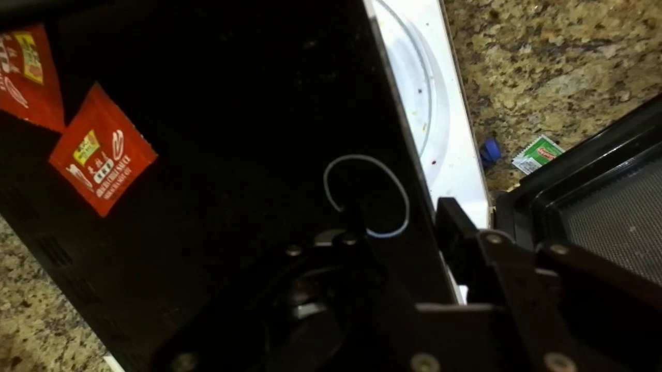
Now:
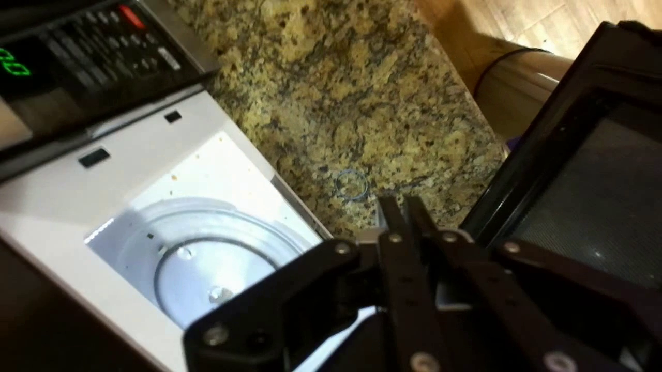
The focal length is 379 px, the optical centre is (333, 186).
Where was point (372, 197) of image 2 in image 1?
[526, 49]
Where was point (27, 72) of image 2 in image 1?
out of view
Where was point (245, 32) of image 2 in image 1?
out of view
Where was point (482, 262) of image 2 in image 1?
on the gripper
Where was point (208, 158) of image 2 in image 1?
out of view
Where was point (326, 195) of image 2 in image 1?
[472, 28]
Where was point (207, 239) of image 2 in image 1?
hidden
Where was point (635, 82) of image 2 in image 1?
out of view
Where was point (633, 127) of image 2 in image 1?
out of view
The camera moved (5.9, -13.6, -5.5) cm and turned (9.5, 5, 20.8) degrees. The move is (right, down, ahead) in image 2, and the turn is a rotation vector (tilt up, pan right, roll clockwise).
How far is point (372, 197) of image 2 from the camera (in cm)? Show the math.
Same point in image 1: (526, 49)
Lens distortion: small
Without the rotation = (526, 49) rotated by (-9.5, -5, -20.8) degrees = (433, 71)
Parallax in y = 71 − 197 = -126 px
Pixels from centre = 71 − 186 = -115 px
Depth = (focal length × move down − pixels from centre × move ahead) / parallax = (379 × (-13.6) − (-115) × (-5.5)) / (-126) = (-5154.4 − 632.5) / (-126) = -5786.9 / (-126) = 45.9 cm
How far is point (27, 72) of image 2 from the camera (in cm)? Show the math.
Same point in image 1: out of view, so can't triangulate
Estimated depth ≈ 19.7 cm
